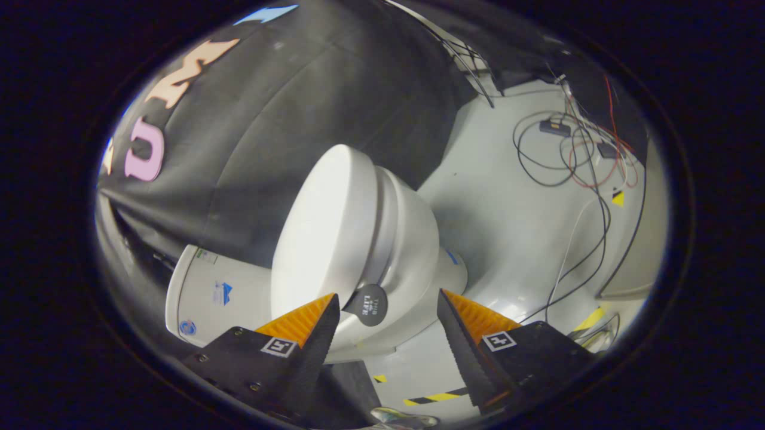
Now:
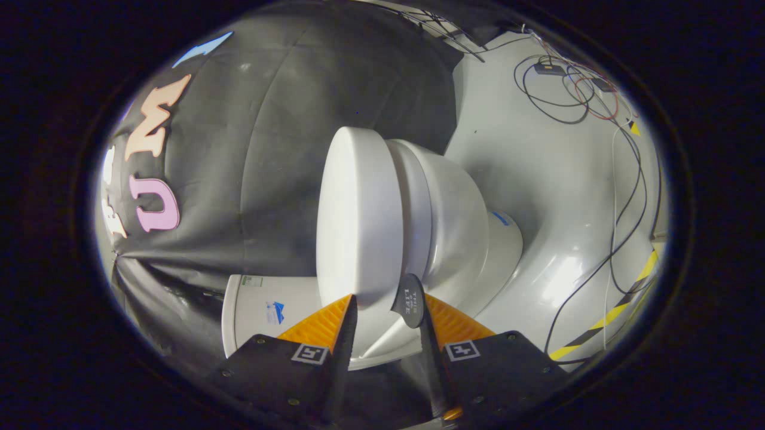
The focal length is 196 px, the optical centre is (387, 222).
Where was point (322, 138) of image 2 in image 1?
[316, 142]
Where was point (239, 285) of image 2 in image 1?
[194, 257]
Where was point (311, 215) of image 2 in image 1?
[278, 209]
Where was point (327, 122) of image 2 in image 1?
[326, 129]
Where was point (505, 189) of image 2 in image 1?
[462, 231]
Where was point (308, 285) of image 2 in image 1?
[260, 275]
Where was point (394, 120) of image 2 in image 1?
[385, 145]
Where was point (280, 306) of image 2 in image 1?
[228, 287]
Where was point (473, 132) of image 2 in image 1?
[452, 174]
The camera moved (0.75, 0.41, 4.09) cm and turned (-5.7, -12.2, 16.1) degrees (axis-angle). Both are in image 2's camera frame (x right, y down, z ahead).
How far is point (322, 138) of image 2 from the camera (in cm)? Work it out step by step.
In image 1: (316, 142)
Lens distortion: too large to triangulate
Depth ≈ 56.3 cm
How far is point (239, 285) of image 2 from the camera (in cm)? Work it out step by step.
In image 1: (194, 257)
Lens distortion: too large to triangulate
Depth ≈ 43.2 cm
